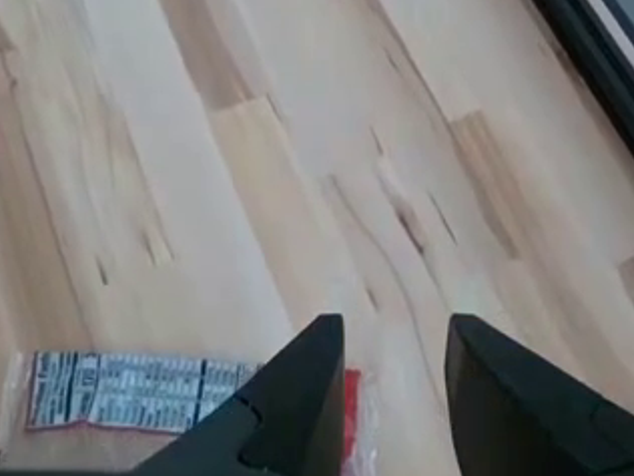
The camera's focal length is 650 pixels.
Query: From the viewpoint of this shot, is the surface at [396, 215] under 6 inches away? Format: JSON
Result: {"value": false}
Query: How far back from the lens is the surface at [285, 101]? Measure in inches. Format: JSON
Result: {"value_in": 15}
Query: How far off is the surface at [424, 41] from the surface at [205, 169]? Measure in inches. Format: JSON
Result: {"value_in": 6}
